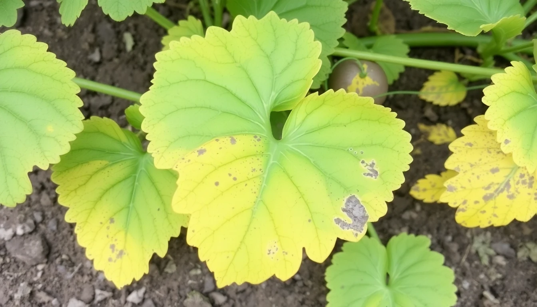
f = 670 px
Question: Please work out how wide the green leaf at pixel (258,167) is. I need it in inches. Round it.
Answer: 7 in

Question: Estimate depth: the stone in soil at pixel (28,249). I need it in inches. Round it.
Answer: 20 in

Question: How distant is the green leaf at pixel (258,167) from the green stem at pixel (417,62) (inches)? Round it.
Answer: 6 in

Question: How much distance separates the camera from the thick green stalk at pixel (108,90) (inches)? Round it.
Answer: 19 in

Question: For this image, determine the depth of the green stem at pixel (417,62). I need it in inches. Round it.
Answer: 19 in

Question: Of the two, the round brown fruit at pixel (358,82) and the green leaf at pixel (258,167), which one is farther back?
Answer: the round brown fruit

